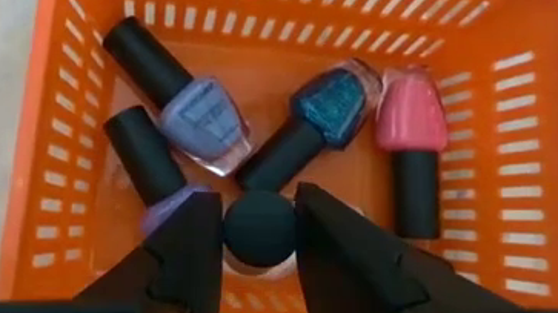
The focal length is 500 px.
> Nudging the pink bottle at column 411, row 131 sideways with fingers on its right side in the camera's view: toward the gripper or away from the gripper?
(A) away from the gripper (B) toward the gripper
(B) toward the gripper
> Is nudging the pink bottle at column 411, row 131 to the left in the camera frame the way to close the gap between it and the gripper?
(A) no (B) yes
(B) yes
